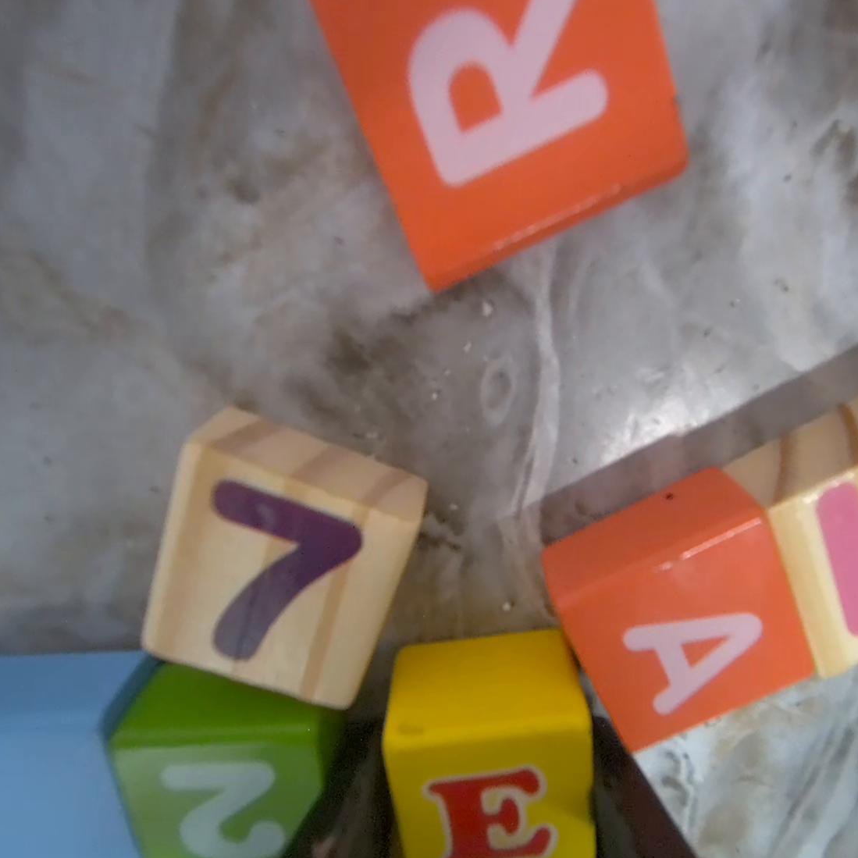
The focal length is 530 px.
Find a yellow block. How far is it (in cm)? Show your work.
Location: (487, 759)
Edges: (384, 766), (592, 754)
Size in pixels = sqrt((592 - 384)^2 + (766 - 754)^2) = 208 px
Real size ≈ 2.9 cm
Distance from the camera = focal length * real size / size in pixels = 530 * 2.9 / 208 = 7.4 cm
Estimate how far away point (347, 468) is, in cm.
7.1
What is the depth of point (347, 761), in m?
0.083
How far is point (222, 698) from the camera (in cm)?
8.0
